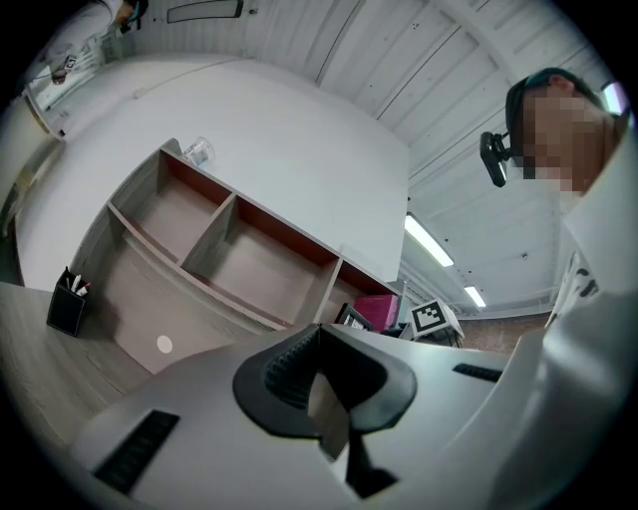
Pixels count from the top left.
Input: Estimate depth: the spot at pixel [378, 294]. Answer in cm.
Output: Around 47.9 cm.
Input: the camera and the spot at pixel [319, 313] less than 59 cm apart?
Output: Yes.
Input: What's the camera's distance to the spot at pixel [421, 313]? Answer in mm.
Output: Around 235 mm.
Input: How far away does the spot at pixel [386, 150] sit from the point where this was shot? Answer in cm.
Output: Around 93.2 cm.
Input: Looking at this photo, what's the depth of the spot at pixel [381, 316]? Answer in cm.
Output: Around 36.6 cm.
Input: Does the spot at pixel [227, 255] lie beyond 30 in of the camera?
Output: No.
